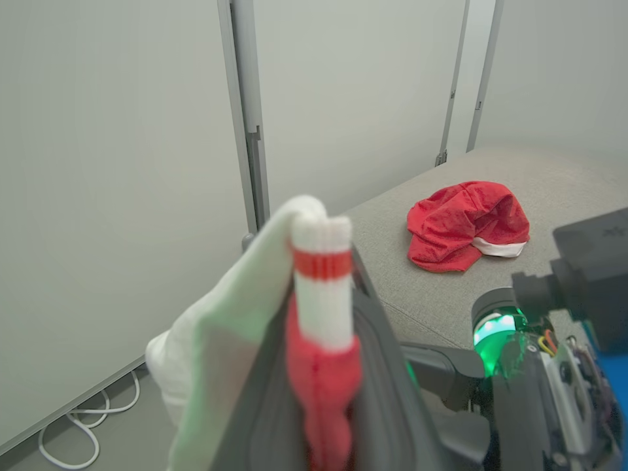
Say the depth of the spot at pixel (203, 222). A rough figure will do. Relative to the camera, the spot at pixel (203, 222) sits at a depth of 70 centimeters.
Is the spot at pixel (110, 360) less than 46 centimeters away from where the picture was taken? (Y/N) N
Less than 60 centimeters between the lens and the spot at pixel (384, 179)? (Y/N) N
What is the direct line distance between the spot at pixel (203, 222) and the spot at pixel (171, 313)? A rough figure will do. The Euclidean distance from the spot at pixel (203, 222) to the spot at pixel (171, 313) measures 21 centimeters.
